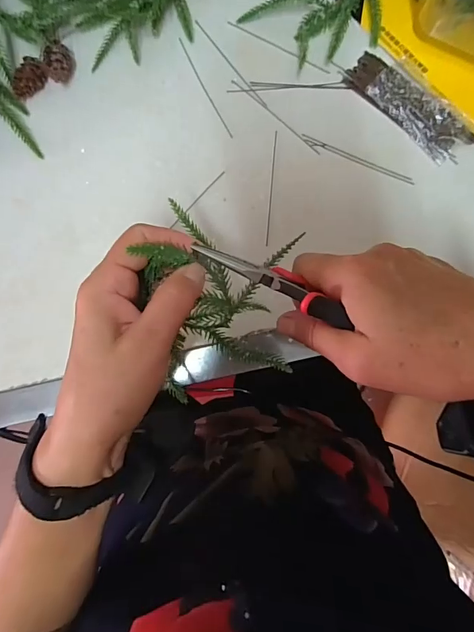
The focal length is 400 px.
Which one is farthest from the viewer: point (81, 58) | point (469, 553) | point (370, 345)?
point (469, 553)

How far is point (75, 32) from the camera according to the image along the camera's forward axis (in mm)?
327

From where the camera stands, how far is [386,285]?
198mm

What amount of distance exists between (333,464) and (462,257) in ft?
0.685

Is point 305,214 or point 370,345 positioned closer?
point 370,345

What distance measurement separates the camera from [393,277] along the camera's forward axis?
0.656ft

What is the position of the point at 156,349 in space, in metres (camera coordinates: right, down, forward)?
(-0.041, 0.016, 0.204)

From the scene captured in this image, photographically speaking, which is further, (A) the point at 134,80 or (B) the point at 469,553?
(B) the point at 469,553

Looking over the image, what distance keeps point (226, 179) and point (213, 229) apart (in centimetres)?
4.6

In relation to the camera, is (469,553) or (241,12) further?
(469,553)

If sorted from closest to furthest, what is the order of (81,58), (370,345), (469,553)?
(370,345) < (81,58) < (469,553)

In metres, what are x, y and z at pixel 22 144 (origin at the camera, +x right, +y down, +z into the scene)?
(-0.187, -0.150, 0.331)

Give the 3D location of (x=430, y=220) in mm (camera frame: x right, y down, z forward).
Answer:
(164, -83, 347)

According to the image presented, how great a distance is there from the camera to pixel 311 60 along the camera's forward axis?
34.0 centimetres

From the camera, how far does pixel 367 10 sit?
0.337m

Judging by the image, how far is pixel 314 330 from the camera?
0.221 metres

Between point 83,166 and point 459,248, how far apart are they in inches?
13.01

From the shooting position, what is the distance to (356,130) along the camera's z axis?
0.339m

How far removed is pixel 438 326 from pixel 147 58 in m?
0.323

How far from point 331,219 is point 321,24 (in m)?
0.170

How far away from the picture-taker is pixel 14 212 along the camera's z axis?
332 millimetres

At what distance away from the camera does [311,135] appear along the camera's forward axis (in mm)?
340
